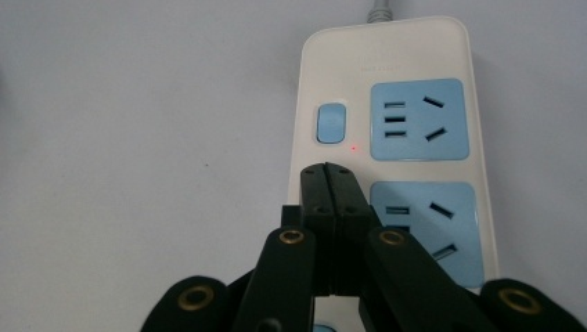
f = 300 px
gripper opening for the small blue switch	11 mm
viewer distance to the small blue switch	124 mm
